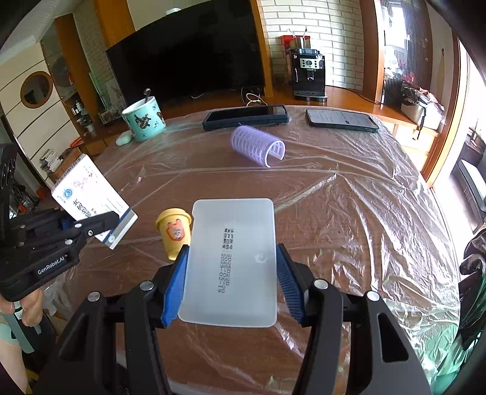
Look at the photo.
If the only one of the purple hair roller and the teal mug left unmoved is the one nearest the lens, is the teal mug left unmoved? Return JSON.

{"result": "no"}

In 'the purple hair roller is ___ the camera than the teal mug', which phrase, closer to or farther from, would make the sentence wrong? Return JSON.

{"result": "farther from"}

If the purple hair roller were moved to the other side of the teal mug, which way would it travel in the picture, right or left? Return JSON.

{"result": "left"}

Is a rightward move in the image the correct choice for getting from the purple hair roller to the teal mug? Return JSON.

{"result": "no"}

